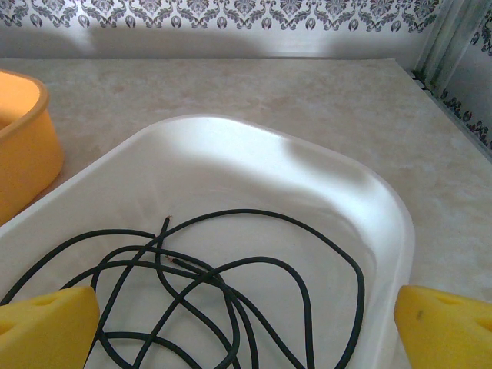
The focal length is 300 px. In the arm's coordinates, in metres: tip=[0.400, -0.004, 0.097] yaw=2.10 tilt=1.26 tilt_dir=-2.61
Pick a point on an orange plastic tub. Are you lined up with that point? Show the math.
Orange plastic tub: at (31, 153)
Spot straight below the gripper: below the image
Offset right in the image ≈ -0.147 m
Offset up in the image ≈ 0.122 m
Image right, in the arm's axes = (cos(yaw), sin(yaw)) = (cos(2.10), sin(2.10)) = (-0.505, 0.863)
Image up, in the arm's axes = (-sin(yaw), cos(yaw)) = (-0.863, -0.505)
Move = offset right × image right + offset up × image up = -0.147 × (-0.505, 0.863) + 0.122 × (-0.863, -0.505) = (-0.031, -0.188) m
Goal = tip + move = (0.400, -0.004) + (-0.031, -0.188) = (0.369, -0.192) m
Distance to move = √((-0.031)² + (-0.188)²) = 0.191 m
Lined up (within 0.02 m)? 0.191 ≥ 0.02, so no
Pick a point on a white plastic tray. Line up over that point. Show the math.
White plastic tray: at (187, 167)
Spot straight below the gripper: below the image
Offset right in the image ≈ -0.043 m
Offset up in the image ≈ 0.125 m
Image right, in the arm's axes = (cos(yaw), sin(yaw)) = (cos(2.10), sin(2.10)) = (-0.505, 0.863)
Image up, in the arm's axes = (-sin(yaw), cos(yaw)) = (-0.863, -0.505)
Move = offset right × image right + offset up × image up = -0.043 × (-0.505, 0.863) + 0.125 × (-0.863, -0.505) = (-0.086, -0.100) m
Goal = tip + move = (0.400, -0.004) + (-0.086, -0.100) = (0.314, -0.104) m
Distance to move = √((-0.086)² + (-0.100)²) = 0.132 m
Already lined up (within 0.02 m)? 0.132 ≥ 0.02, so no
